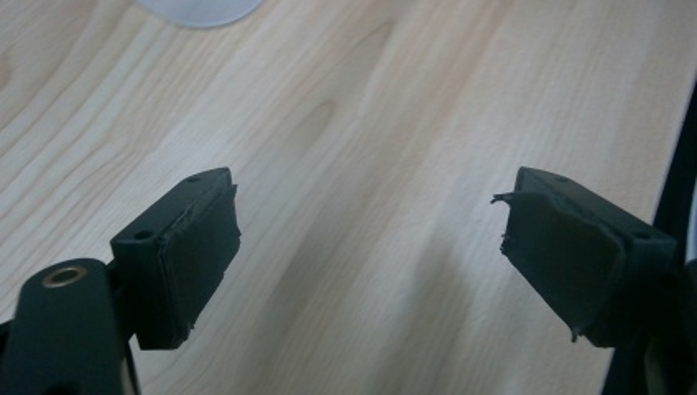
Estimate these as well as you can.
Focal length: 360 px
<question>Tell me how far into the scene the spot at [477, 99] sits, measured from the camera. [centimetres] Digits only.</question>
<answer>14.7</answer>
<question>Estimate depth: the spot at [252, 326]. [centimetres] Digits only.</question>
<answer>11.8</answer>
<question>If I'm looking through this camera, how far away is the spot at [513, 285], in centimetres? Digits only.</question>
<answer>12.3</answer>
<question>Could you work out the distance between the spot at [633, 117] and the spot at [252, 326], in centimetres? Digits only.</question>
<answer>16.9</answer>
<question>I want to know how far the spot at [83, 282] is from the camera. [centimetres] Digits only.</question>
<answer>6.3</answer>
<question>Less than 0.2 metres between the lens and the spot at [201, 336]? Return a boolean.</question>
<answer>True</answer>
